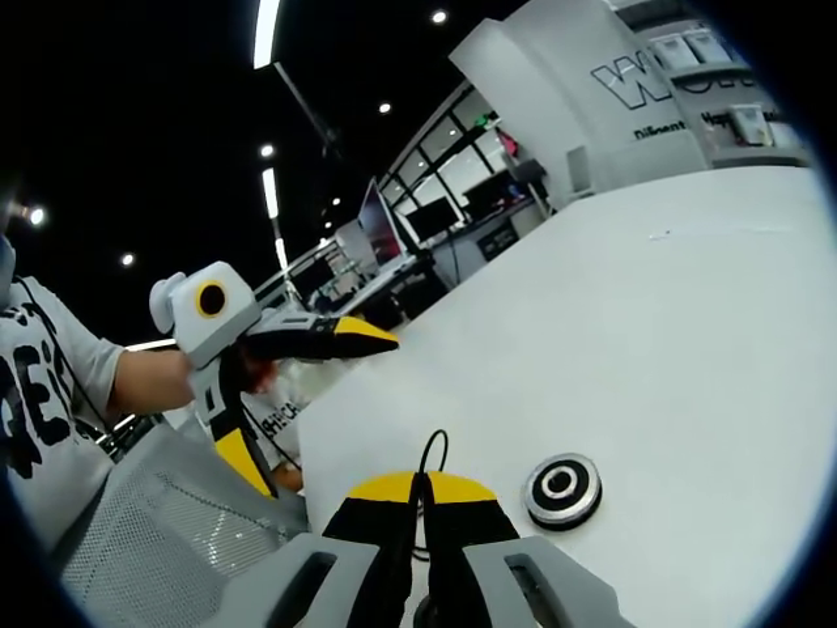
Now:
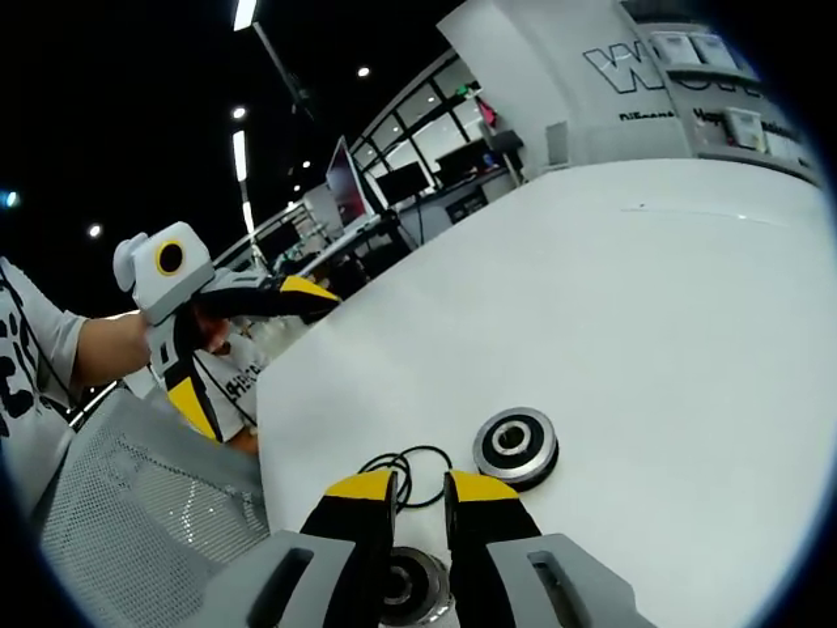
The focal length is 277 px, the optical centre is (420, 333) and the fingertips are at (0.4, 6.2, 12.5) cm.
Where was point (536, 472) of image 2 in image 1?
[581, 513]
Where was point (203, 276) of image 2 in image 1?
[248, 318]
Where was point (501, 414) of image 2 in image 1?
[550, 460]
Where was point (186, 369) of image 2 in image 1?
[235, 419]
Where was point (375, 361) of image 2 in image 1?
[422, 405]
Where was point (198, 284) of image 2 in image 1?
[243, 326]
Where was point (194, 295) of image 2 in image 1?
[239, 337]
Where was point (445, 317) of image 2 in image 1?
[488, 360]
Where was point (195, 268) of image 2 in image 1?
[239, 310]
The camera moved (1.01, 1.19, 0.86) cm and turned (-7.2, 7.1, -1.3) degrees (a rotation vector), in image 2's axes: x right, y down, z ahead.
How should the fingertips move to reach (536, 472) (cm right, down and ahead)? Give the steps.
Match in image 1: (581, 513)
Lens distortion: too large to triangulate
Estimated depth ≈ 10.4 cm
Right of the camera ≈ 5.1 cm
Down from the camera ≈ 6.1 cm
From the fingertips = (right, down, depth) − fingertips = (5.1, 6.1, 10.4) − (0.4, 6.2, 12.5) = (4.7, -0.1, -2.1) cm
Between the fingers? maybe
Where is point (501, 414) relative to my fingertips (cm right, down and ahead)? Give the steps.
Match in image 1: (550, 460)
Lens distortion: too large to triangulate
Estimated depth ≈ 13.9 cm
Right of the camera ≈ 4.3 cm
Down from the camera ≈ 4.3 cm
From the fingertips = (right, down, depth) − fingertips = (4.3, 4.3, 13.9) − (0.4, 6.2, 12.5) = (3.9, -1.9, 1.4) cm
Between the fingers? no
